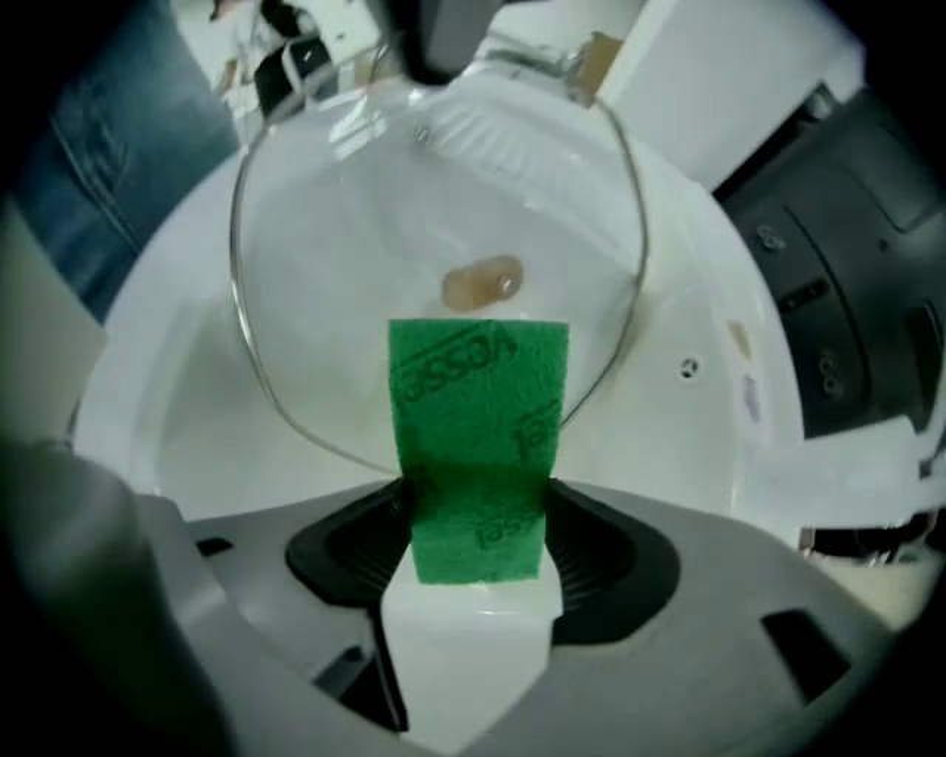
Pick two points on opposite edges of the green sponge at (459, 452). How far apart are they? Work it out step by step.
True span: about 6.7 cm
Opposite edges: (398, 452), (555, 452)
Apparent span = 555 - 398 = 157 px
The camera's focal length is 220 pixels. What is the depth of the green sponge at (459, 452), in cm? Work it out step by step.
Depth = focal length * true span / apparent span = 220 * 6.7 / 157 = 9.4 cm
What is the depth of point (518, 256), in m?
0.204
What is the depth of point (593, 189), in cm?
20.5
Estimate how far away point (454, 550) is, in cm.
9.3
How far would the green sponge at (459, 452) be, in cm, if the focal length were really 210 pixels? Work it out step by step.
Depth = focal length * true span / apparent span = 210 * 6.7 / 157 = 9.0 cm
